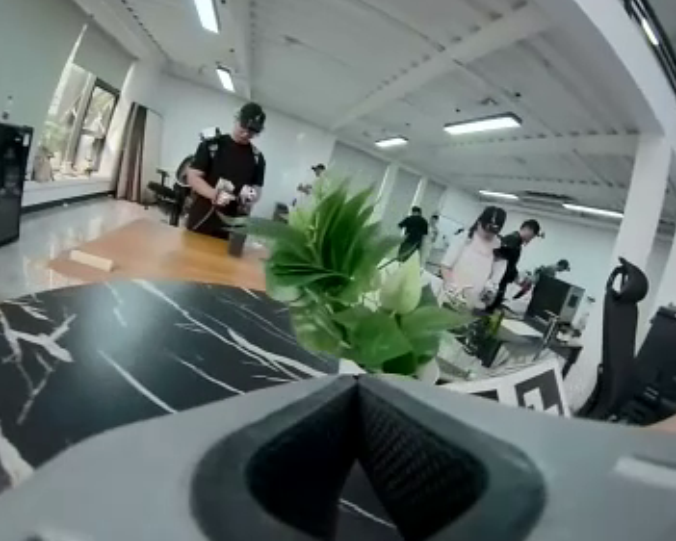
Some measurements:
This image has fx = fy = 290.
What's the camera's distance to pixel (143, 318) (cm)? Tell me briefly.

Pixel (143, 318) lies at roughly 38 cm from the camera.

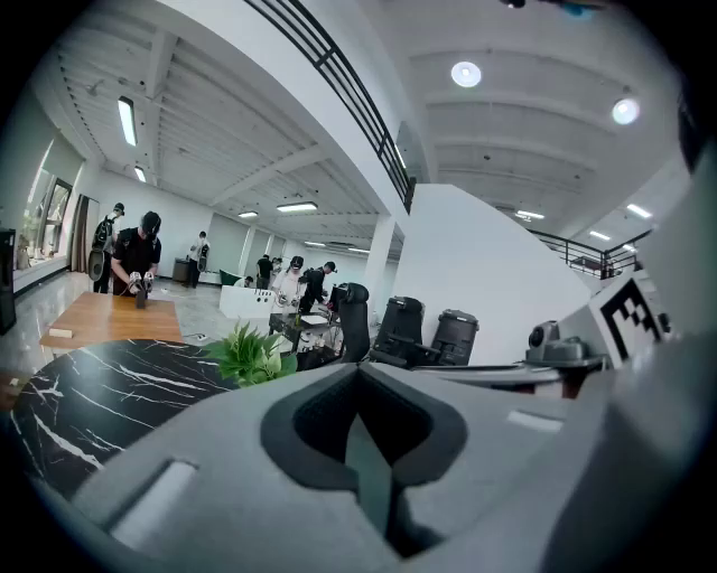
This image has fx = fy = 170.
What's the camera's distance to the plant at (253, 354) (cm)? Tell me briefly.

The plant at (253, 354) lies at roughly 36 cm from the camera.

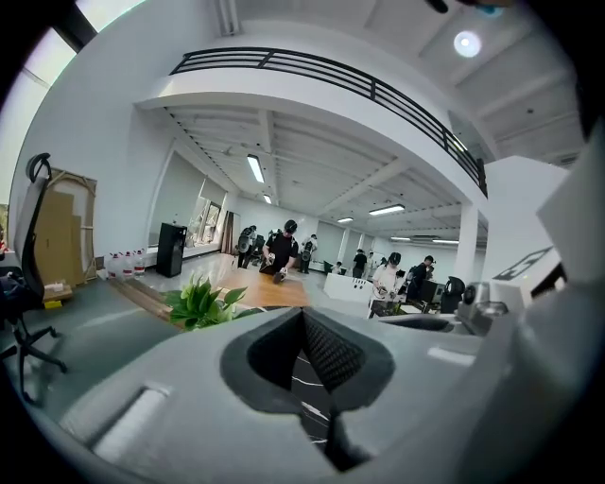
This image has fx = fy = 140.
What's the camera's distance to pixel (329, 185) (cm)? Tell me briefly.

Pixel (329, 185) lies at roughly 352 cm from the camera.

